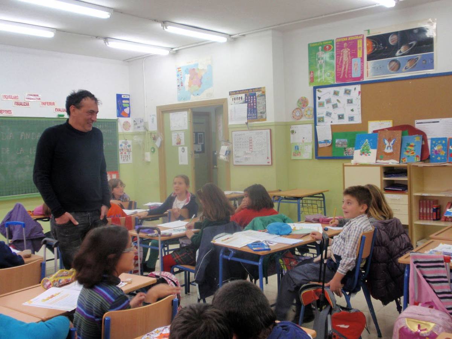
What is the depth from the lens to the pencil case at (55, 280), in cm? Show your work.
Edge pixels: (40, 285), (75, 272)
Actual size across the line of sight ≈ 20.1 cm
Size in pixels = sqrt((75 - 40)^2 + (285 - 272)^2) = 37 px
Focal length ≈ 440 px
Distance from the camera = focal length * actual size / size in pixels = 440 * 20.1 / 37 = 239.0 cm
